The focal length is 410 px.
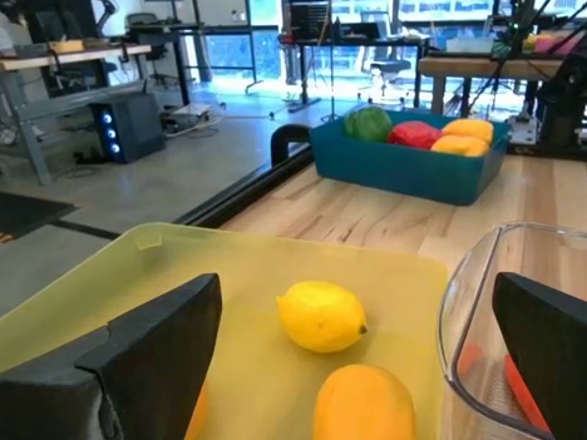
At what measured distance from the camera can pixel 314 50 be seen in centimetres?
482.9

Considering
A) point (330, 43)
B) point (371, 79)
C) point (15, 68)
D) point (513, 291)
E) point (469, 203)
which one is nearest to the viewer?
point (513, 291)

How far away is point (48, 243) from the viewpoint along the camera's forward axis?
88.93 inches

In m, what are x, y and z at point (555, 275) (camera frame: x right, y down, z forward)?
(0.241, 0.051, 0.357)

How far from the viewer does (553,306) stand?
0.08m

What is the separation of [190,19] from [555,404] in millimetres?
5126

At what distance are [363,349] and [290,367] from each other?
5.5 centimetres

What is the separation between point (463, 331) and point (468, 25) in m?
4.68

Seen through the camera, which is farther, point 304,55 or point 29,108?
point 304,55

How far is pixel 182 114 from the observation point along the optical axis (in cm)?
424.6

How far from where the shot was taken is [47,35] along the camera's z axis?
316.6 cm

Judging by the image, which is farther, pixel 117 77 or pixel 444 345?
pixel 117 77

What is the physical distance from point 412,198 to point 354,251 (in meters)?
0.26

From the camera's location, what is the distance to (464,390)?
136 millimetres

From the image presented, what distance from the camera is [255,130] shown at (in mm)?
4074

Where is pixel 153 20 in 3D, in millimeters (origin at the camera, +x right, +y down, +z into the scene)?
(-1306, -1872, 3901)

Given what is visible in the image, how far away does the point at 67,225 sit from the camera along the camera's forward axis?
245.0 centimetres

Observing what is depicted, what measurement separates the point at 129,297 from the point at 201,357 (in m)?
0.28

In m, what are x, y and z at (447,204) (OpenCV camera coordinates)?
(0.194, -0.019, 0.499)

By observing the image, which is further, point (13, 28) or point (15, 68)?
point (13, 28)

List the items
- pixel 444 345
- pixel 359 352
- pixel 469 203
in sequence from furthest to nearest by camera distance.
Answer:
pixel 469 203, pixel 359 352, pixel 444 345

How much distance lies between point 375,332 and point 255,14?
5.16 meters

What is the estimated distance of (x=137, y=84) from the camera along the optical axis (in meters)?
3.56
